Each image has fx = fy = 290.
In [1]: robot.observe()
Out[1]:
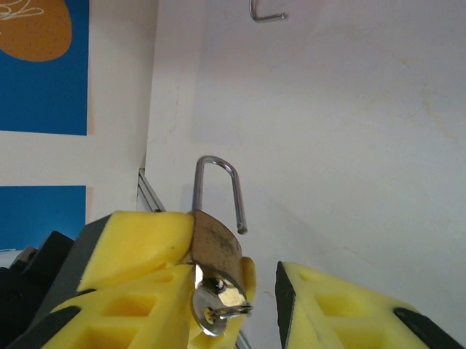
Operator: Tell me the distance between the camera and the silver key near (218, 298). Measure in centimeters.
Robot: 9.9 centimeters
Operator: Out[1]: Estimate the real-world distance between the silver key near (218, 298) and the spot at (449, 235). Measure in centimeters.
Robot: 10.5 centimeters
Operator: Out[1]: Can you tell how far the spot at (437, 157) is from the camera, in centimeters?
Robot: 12.9 centimeters
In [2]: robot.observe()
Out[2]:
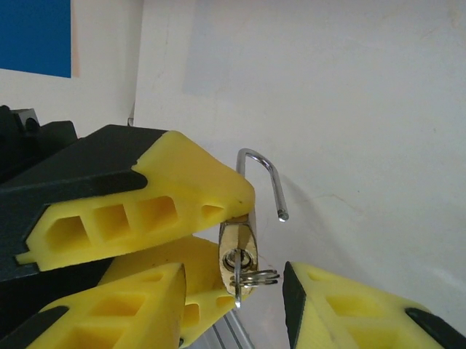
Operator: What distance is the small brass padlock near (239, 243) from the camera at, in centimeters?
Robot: 8.9 centimeters
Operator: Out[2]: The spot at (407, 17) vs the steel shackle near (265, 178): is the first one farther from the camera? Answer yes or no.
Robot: no
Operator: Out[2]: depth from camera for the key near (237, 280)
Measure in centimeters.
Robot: 9.2 centimeters
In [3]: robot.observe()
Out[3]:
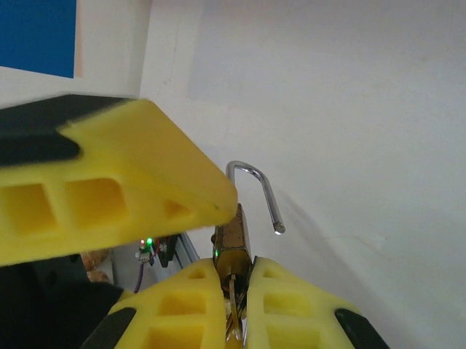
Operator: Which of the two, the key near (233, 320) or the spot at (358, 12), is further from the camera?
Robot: the spot at (358, 12)
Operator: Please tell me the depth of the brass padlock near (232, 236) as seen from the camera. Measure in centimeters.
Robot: 8.9 centimeters
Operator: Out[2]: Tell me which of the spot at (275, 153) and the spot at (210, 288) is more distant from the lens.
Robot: the spot at (275, 153)
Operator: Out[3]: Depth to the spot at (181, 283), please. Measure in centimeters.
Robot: 7.4 centimeters
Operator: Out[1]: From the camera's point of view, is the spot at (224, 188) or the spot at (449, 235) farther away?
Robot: the spot at (224, 188)
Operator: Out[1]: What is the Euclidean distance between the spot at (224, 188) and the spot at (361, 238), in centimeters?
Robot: 17.8 centimeters
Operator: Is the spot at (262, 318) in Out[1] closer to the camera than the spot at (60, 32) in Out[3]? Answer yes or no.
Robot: yes
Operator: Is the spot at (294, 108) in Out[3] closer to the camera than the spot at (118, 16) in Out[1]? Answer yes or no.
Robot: yes
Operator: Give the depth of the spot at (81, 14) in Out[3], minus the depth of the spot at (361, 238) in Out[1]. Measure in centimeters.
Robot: 37.8 centimeters
